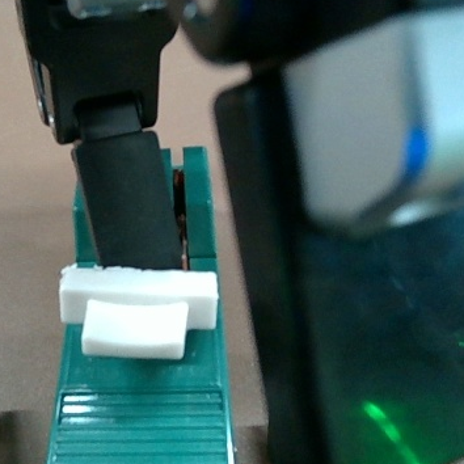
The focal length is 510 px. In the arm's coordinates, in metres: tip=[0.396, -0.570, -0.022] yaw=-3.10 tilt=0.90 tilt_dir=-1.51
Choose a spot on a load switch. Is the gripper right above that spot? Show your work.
Load switch: pixel (143, 439)
Going straight down, the gripper lands at: (126, 408)
Gap right in the picture ≈ 0.009 m
Gap up in the picture ≈ -0.027 m
Picture right, in the arm's axes = (cos(yaw), sin(yaw)) = (cos(-3.10), sin(-3.10)) = (-0.999, -0.042)
Picture up, in the arm's axes = (-sin(yaw), cos(yaw)) = (0.042, -0.999)
Move = gap right · picture right + gap up · picture up = 0.009 · (-0.999, -0.042) + (-0.027) · (0.042, -0.999) = (-0.010, 0.027) m
Target = tip + move = (0.396, -0.570) + (-0.010, 0.027) = (0.386, -0.543) m
Length of the move = √((-0.010)² + 0.027²) = 0.029 m
Lined up (within 0.02 m)? 0.029 ≥ 0.02, so no
